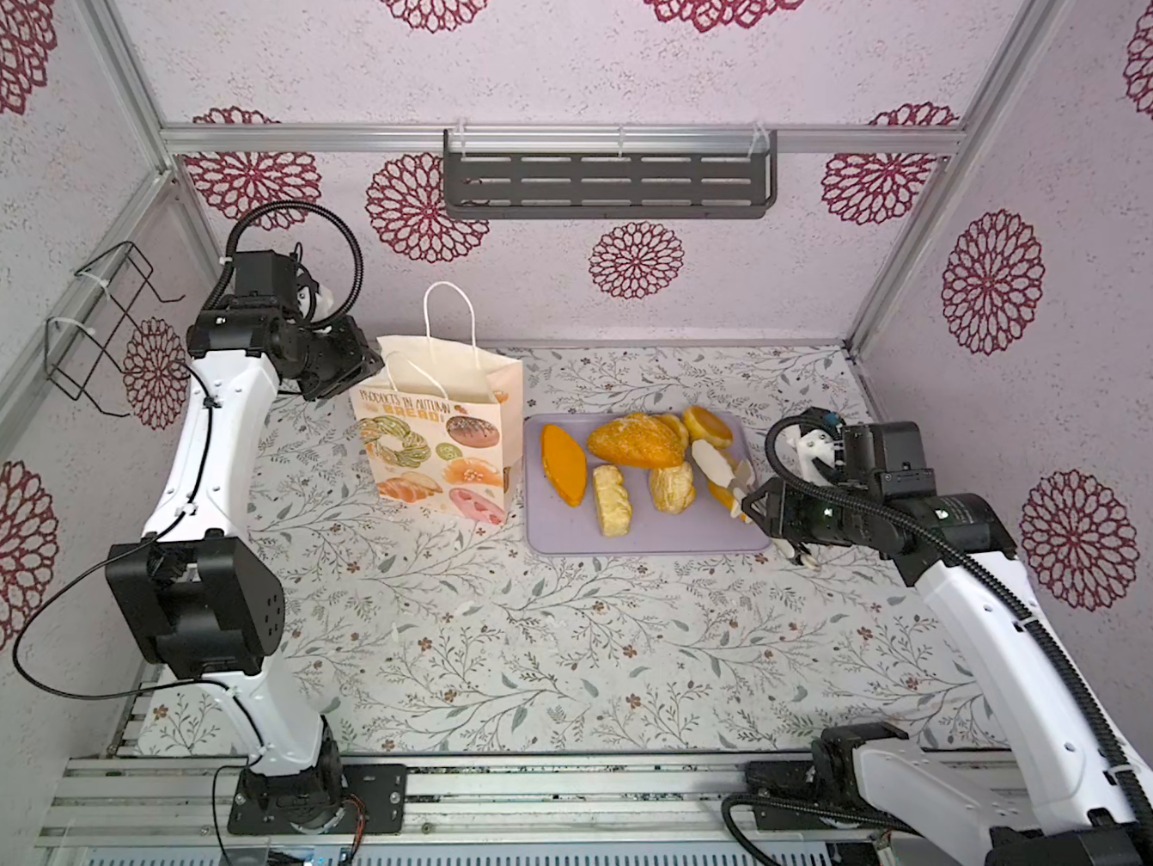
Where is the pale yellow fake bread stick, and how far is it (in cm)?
(615, 500), 95.8 cm
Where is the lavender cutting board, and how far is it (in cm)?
(549, 526), 98.8 cm
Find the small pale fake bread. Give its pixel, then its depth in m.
(673, 488), 0.953 m
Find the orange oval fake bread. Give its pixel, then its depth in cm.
(565, 463), 101.8 cm
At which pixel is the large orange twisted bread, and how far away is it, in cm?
(640, 439), 97.5 cm
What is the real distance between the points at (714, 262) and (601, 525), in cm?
53.2
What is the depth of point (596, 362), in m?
1.21
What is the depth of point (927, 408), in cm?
109.1
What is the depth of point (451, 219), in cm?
109.2
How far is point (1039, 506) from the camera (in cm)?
85.3
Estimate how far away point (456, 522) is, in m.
1.00
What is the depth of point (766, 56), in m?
0.88
